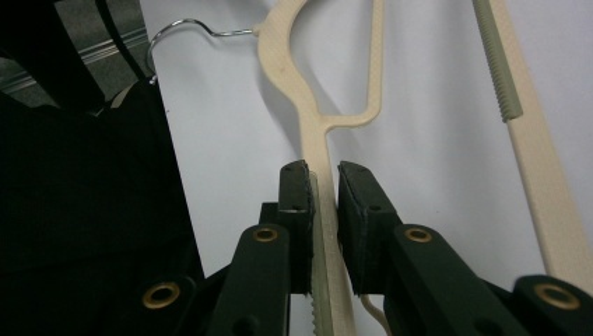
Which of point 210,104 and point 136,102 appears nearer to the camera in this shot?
point 210,104

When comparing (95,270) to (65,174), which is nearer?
(95,270)

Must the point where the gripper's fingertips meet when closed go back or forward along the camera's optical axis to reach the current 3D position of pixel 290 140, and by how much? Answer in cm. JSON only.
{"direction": "forward", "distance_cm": 4.6}

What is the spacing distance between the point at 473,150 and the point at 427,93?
0.130 feet

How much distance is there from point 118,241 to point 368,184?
19.2 cm

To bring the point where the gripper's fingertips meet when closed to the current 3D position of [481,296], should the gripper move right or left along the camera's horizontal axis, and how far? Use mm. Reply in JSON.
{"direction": "right", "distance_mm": 22}

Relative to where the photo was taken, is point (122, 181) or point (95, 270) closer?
point (95, 270)

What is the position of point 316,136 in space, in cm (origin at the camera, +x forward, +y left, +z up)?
(12.5, -0.9, 1.3)

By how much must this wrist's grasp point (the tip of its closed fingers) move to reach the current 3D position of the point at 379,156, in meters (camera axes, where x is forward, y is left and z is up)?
(0.037, -0.032, 0.012)

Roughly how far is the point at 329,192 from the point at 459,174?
0.076 metres

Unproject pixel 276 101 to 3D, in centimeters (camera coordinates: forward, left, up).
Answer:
(17.2, 1.1, 3.7)

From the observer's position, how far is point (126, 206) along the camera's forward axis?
22.6cm

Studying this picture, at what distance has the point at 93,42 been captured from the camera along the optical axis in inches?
49.16

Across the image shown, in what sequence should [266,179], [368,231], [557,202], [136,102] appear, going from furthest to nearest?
[136,102]
[266,179]
[557,202]
[368,231]

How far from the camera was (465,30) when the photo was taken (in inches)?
7.15

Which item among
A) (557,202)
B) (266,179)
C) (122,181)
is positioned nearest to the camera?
(557,202)

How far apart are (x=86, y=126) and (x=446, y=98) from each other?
0.967 feet

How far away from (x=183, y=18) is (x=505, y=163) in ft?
0.721

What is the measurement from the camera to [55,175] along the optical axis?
207 millimetres

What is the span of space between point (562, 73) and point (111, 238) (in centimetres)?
28.8

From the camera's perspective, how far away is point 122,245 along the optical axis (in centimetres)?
20.7

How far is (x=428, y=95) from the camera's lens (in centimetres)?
16.3

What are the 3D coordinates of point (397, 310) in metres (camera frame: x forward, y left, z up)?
(0.066, -0.022, -0.031)

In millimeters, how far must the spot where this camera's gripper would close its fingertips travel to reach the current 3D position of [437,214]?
58

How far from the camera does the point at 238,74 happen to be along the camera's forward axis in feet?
0.608

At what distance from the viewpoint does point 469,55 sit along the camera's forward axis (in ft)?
0.566

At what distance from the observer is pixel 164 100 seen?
0.182 metres
